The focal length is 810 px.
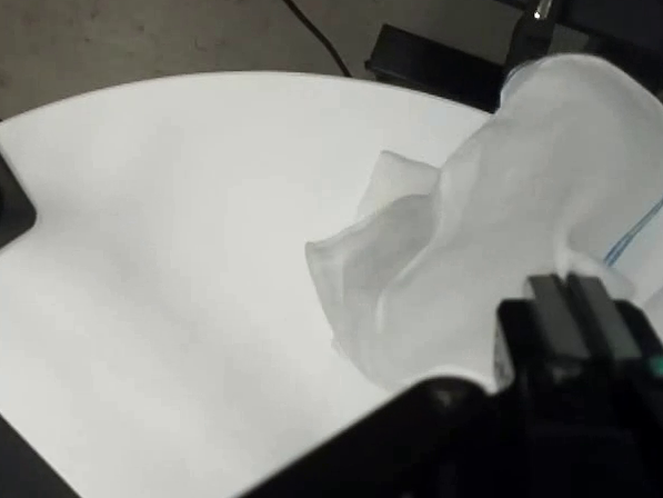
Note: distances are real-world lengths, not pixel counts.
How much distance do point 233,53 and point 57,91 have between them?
0.307 m

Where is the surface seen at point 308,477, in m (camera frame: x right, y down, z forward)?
(-0.003, 0.029, 0.104)

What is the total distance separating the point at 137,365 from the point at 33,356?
74mm

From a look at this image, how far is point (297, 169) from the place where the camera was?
556 millimetres

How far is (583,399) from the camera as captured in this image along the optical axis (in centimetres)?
11.8

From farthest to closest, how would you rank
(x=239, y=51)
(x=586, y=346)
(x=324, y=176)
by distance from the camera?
(x=239, y=51) → (x=324, y=176) → (x=586, y=346)

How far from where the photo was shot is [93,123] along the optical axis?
580 mm

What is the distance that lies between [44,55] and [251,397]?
105.3 cm

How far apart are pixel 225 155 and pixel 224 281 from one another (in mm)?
86

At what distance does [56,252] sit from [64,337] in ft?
0.192

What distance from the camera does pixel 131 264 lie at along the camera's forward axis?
57.4cm

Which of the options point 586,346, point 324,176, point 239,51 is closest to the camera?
point 586,346

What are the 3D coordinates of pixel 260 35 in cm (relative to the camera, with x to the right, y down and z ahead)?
(-11.5, -35.3, 135.9)

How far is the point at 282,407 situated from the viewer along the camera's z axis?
1.820 ft

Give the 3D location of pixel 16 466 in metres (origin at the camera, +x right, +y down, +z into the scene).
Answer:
(-0.132, 0.092, 0.360)

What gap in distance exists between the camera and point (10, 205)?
22.55 inches

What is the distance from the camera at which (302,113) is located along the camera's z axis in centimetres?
55.6

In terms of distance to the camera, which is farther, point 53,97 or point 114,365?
point 53,97

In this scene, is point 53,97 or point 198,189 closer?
point 198,189

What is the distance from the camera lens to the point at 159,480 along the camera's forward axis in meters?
0.570

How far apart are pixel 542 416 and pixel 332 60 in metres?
1.271

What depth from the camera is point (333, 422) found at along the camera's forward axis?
0.549m

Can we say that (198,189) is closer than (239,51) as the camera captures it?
Yes
